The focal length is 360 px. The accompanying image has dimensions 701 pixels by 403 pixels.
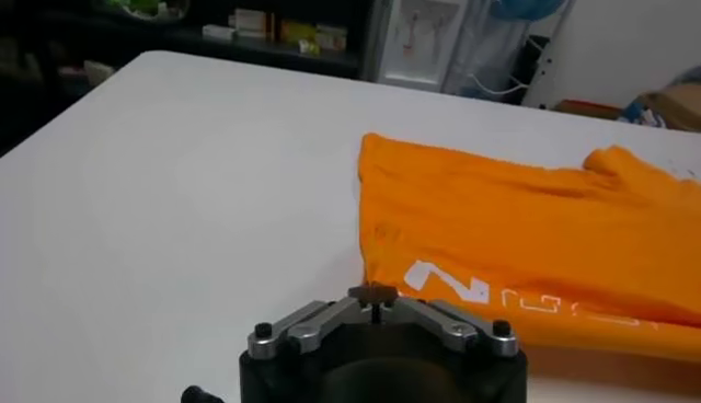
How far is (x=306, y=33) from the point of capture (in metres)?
1.70

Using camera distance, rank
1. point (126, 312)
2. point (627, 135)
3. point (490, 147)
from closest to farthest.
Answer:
1. point (126, 312)
2. point (490, 147)
3. point (627, 135)

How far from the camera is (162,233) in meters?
0.30

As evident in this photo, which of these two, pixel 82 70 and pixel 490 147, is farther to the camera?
pixel 82 70

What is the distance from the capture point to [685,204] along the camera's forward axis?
457 millimetres

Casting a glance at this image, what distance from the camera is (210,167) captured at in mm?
377

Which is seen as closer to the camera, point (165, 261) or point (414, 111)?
point (165, 261)

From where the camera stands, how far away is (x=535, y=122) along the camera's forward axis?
598 millimetres

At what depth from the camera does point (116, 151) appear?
0.37 metres

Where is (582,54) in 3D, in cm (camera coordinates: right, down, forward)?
(122.6, -80.7, 191.1)

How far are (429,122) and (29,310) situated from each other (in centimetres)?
48.2

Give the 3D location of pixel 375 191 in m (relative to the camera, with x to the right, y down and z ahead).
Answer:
(0.023, -0.015, 0.382)

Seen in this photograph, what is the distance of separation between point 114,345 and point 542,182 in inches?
17.93

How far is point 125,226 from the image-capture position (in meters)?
0.30

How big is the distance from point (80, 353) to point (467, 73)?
2.07 metres

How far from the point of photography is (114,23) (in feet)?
4.95

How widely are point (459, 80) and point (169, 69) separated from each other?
1620mm

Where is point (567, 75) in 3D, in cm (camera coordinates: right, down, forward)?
(119.2, -72.1, 198.4)

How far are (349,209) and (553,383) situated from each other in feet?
0.71

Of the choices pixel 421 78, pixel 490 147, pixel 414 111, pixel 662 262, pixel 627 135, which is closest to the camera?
pixel 662 262

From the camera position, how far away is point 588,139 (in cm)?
57.8

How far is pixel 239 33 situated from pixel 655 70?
2224mm

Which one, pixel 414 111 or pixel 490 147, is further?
pixel 414 111
